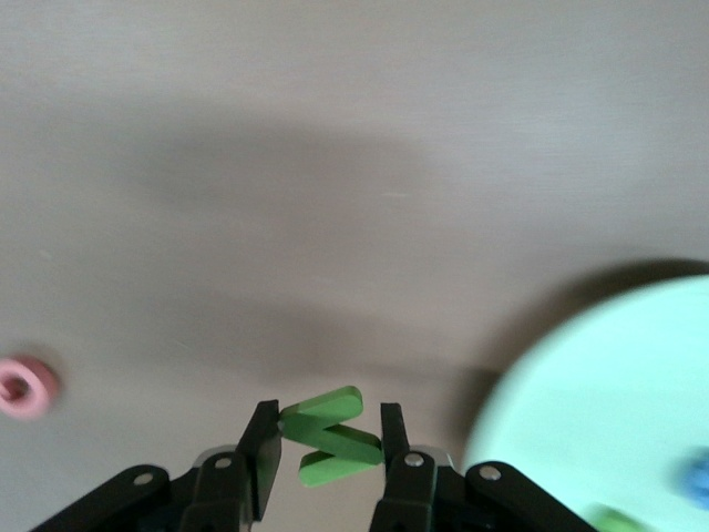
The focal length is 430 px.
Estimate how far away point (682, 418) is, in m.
0.208
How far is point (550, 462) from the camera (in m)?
0.217
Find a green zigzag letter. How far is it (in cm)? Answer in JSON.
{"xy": [348, 451], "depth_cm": 15.0}
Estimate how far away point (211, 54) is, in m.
0.177
